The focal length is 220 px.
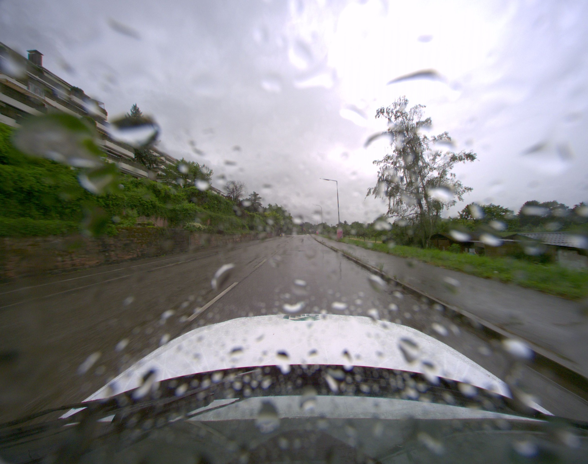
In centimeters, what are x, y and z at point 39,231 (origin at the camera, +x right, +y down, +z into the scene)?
(-938, 4, 797)

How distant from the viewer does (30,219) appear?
8.00 metres

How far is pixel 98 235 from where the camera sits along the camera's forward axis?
10.4 m

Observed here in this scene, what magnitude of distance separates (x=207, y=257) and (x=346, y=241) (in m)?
15.2

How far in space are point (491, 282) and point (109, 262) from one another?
15.0 meters

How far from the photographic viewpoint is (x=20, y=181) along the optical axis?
311 inches

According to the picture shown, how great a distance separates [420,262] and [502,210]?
28.4 meters

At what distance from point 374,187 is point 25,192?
78.8 ft

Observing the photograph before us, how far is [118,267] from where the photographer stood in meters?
9.99

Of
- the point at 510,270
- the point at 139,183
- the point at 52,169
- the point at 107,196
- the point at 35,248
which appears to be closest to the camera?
the point at 510,270

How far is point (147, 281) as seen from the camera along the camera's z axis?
24.5 ft

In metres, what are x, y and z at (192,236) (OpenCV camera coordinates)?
(-9.43, 0.51, 19.64)

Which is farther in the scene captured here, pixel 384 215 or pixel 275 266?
pixel 384 215

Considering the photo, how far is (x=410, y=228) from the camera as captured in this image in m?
25.0

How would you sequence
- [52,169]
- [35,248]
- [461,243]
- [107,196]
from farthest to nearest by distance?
[461,243], [107,196], [52,169], [35,248]

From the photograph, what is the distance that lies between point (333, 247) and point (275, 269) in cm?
1070

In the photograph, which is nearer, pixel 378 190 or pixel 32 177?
pixel 32 177

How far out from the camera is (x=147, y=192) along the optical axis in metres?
17.3

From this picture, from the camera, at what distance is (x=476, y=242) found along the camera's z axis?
1884 cm

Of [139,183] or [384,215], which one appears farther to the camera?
[384,215]

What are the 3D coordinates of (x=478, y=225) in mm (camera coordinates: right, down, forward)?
(25349, -757, 30980)

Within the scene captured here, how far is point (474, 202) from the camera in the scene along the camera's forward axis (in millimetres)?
31581

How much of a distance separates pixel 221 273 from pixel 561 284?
30.5 ft
